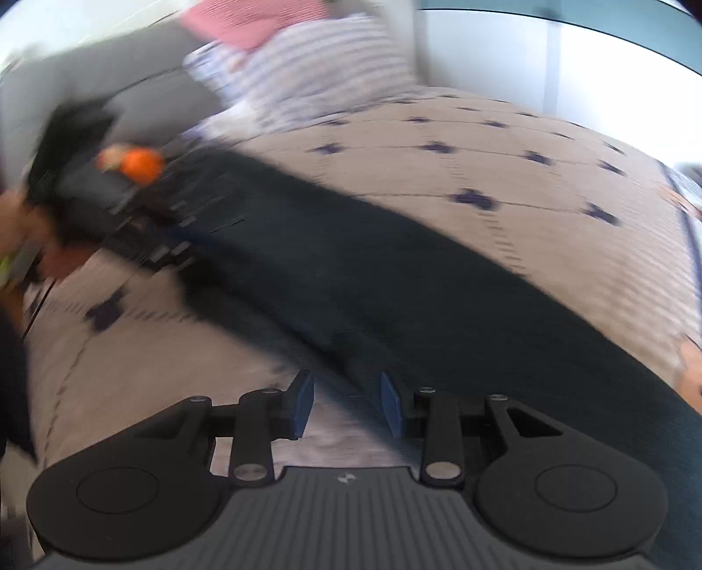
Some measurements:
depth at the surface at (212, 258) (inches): 11.2
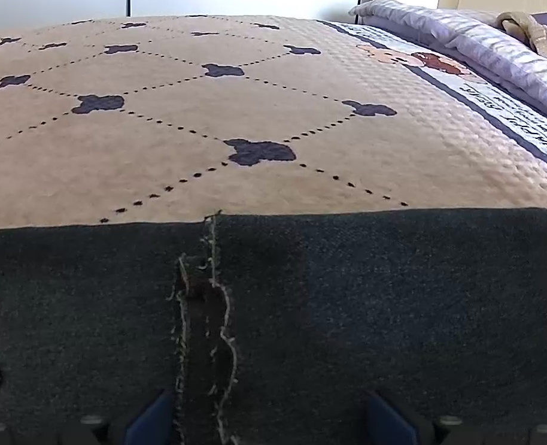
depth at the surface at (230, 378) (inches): 6.0
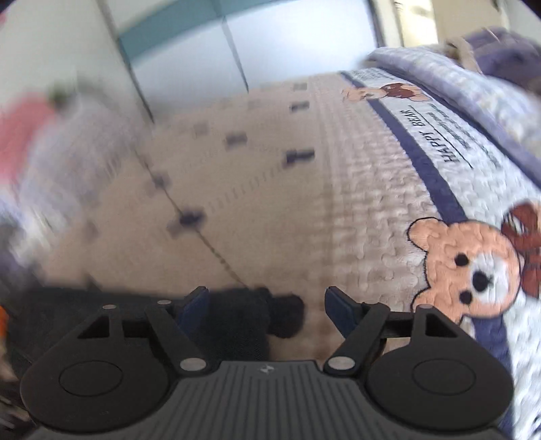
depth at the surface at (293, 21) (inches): 43.0
